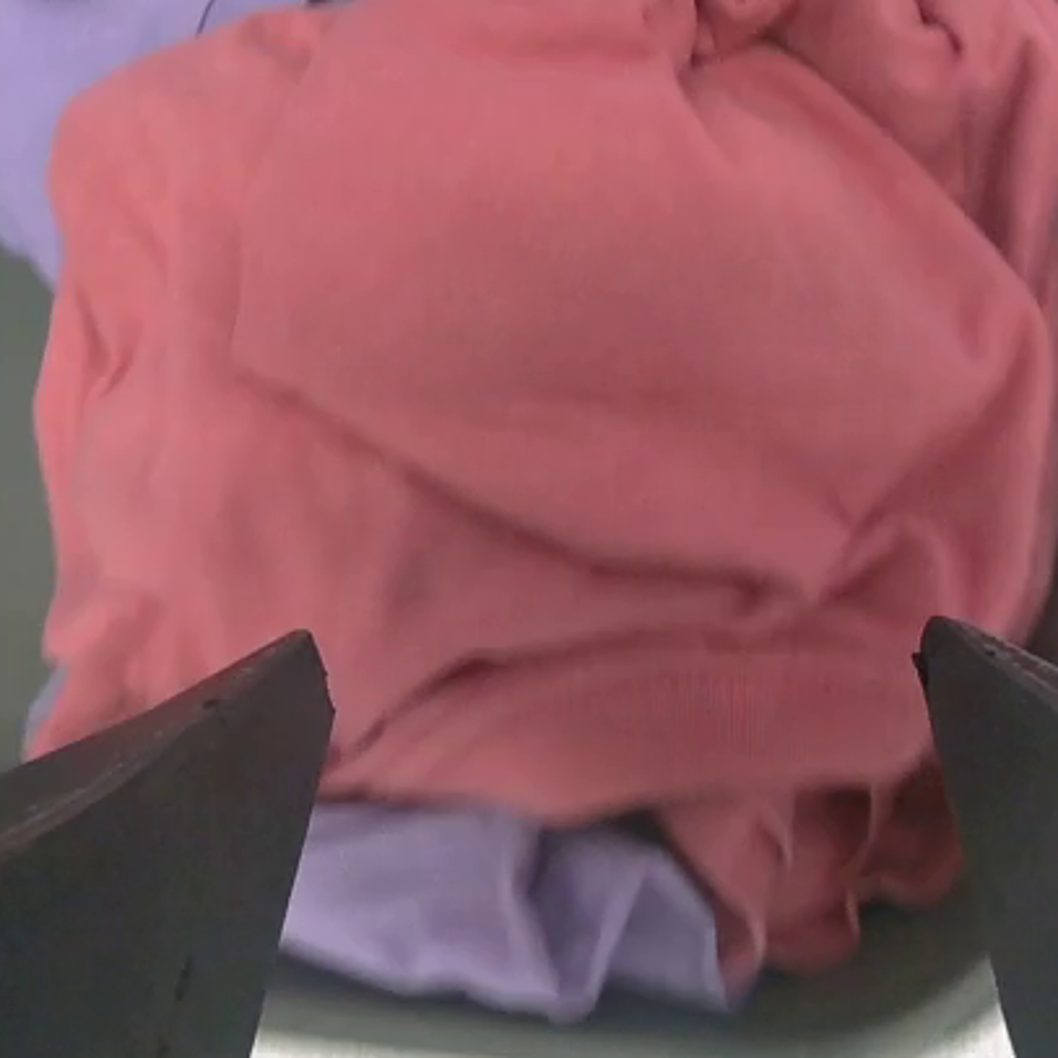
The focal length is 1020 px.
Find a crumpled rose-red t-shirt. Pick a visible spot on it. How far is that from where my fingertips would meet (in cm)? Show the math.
Where the fingertips would meet: at (625, 646), depth ≈ 14.9 cm
Crumpled rose-red t-shirt: at (580, 331), depth ≈ 17.6 cm
Forward = object depth − fingertip depth = 17.6 − 14.9 = 2.7 cm
Right of the fingertips ≈ -0.8 cm
Down from the fingertips ≈ -5.1 cm
Straight-line distance = √(forward² + right² + down²) = √(2.7² + (-0.8)² + (-5.1)²) = 5.8 cm
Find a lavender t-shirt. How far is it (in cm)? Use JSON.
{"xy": [87, 19], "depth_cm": 23.6}
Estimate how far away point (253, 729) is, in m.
0.119
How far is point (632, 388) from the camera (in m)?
0.177
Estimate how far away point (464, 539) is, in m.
0.180
